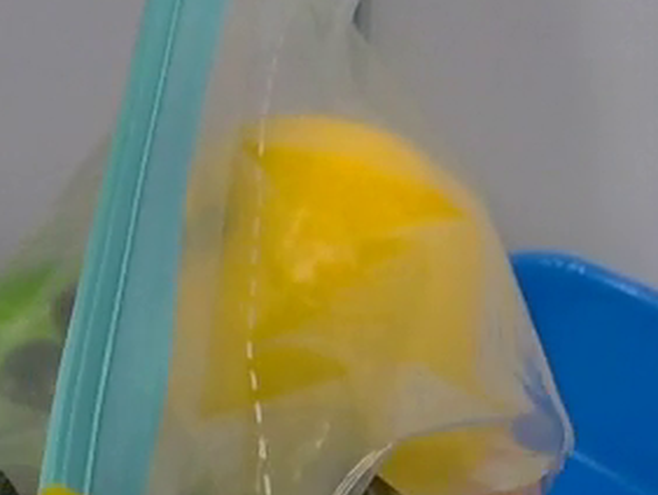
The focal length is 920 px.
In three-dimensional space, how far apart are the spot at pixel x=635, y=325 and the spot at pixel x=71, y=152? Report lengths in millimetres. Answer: Around 491 millimetres.
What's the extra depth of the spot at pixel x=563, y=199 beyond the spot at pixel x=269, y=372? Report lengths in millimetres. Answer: I'd say 685 millimetres.
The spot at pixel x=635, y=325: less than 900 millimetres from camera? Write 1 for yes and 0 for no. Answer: 1
